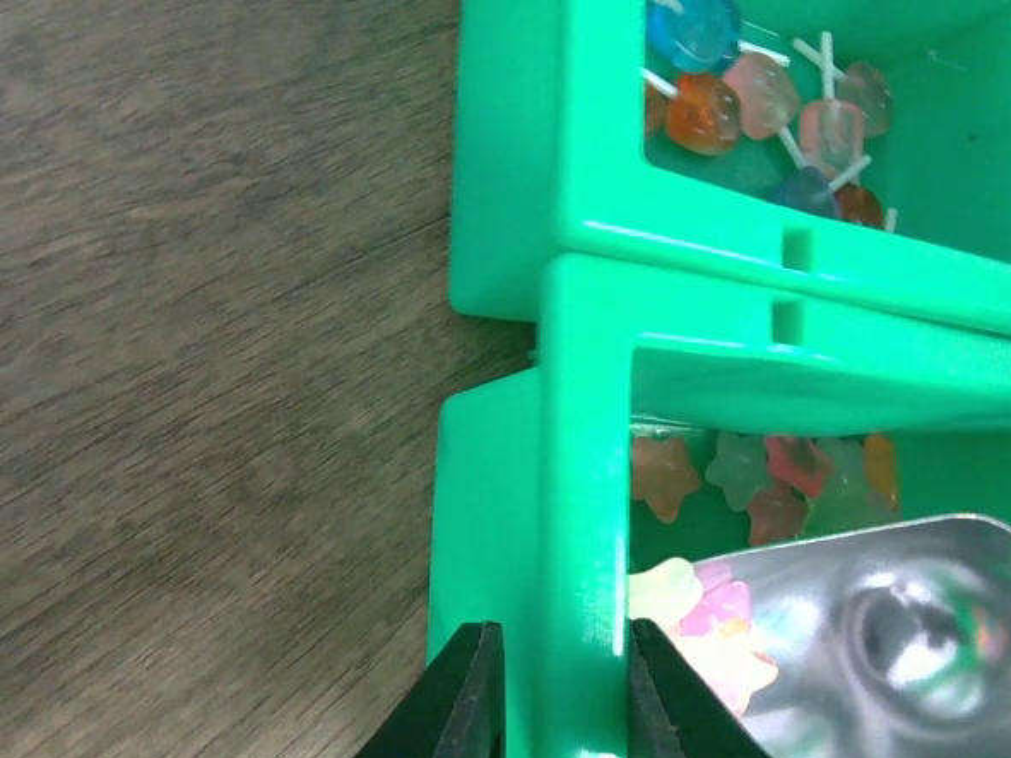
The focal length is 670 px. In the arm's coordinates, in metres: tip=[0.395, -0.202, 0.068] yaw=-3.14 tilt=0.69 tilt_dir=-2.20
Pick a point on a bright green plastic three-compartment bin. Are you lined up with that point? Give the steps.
Bright green plastic three-compartment bin: pixel (541, 534)
Where the gripper would land if it went straight down: (558, 660)
Gap right in the picture ≈ -0.011 m
Gap up in the picture ≈ 0.019 m
Picture right, in the arm's axes = (cos(yaw), sin(yaw)) = (cos(-3.14), sin(-3.14)) = (-1.000, -0.002)
Picture up, in the arm's axes = (-sin(yaw), cos(yaw)) = (0.002, -1.000)
Move = gap right × picture right + gap up × picture up = -0.011 × (-1.000, -0.002) + 0.019 × (0.002, -1.000) = (0.011, -0.019) m
Target = tip + move = (0.395, -0.202) + (0.011, -0.019) = (0.406, -0.221) m
Length of the move = √(0.011² + (-0.019)²) = 0.022 m
Lined up (within 0.02 m)? 0.022 ≥ 0.02, so no
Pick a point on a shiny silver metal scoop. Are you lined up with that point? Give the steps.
Shiny silver metal scoop: pixel (926, 693)
Where the gripper would land if it went straight down: (558, 660)
Gap right in the picture ≈ 0.096 m
Gap up in the picture ≈ -0.022 m
Picture right, in the arm's axes = (cos(yaw), sin(yaw)) = (cos(-3.14), sin(-3.14)) = (-1.000, -0.002)
Picture up, in the arm's axes = (-sin(yaw), cos(yaw)) = (0.002, -1.000)
Move = gap right × picture right + gap up × picture up = 0.096 × (-1.000, -0.002) + (-0.022) × (0.002, -1.000) = (-0.096, 0.022) m
Target = tip + move = (0.395, -0.202) + (-0.096, 0.022) = (0.299, -0.180) m
Length of the move = √((-0.096)² + 0.022²) = 0.098 m
Lined up (within 0.02 m)? 0.098 ≥ 0.02, so no
